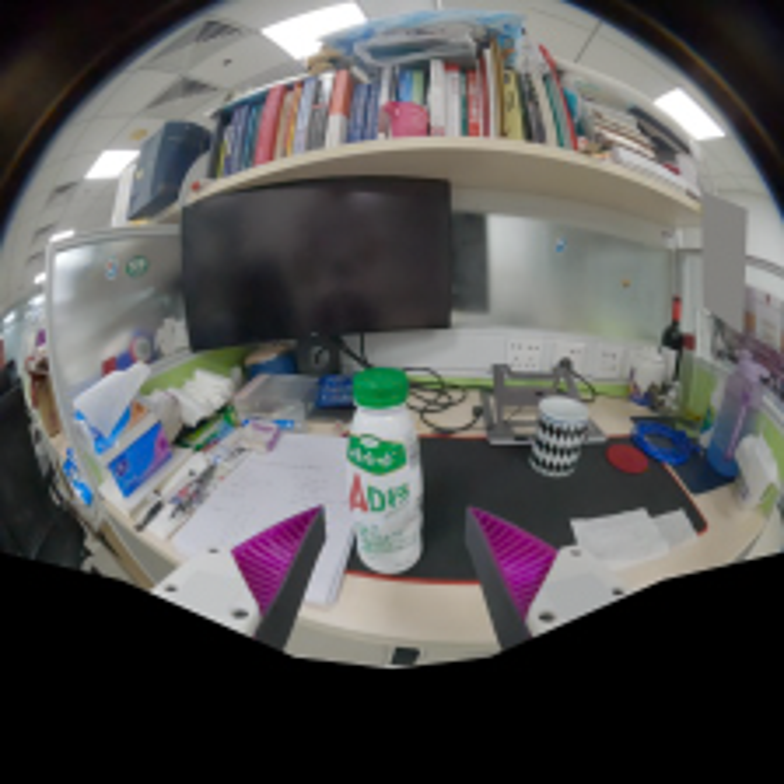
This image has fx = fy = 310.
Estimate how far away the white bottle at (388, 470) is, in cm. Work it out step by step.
Actual size ≈ 5.2 cm
Opposite edges: (351, 470), (421, 470)
Size in the image = 421 - 351 = 70 px
Distance = focal length * actual size / size in the image = 310 * 5.2 / 70 = 23.0 cm
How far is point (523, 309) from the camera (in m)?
0.648
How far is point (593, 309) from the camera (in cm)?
60.6
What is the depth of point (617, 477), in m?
0.353
